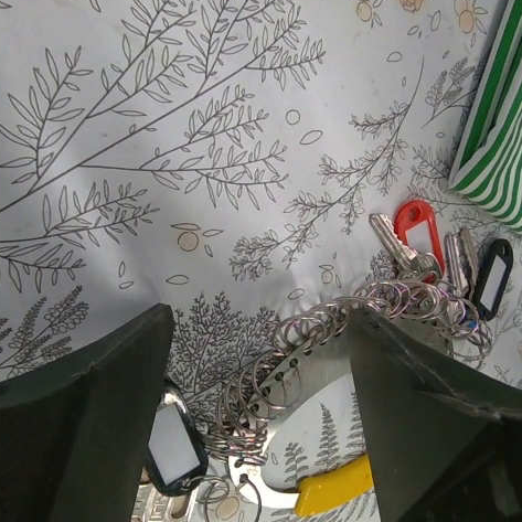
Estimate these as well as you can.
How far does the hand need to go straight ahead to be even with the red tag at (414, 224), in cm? 6.1
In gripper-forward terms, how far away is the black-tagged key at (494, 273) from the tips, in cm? 6.4
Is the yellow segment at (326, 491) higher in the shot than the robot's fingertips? no
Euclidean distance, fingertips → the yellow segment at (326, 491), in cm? 10.6
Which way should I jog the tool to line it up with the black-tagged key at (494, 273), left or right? right
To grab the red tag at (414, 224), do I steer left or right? right
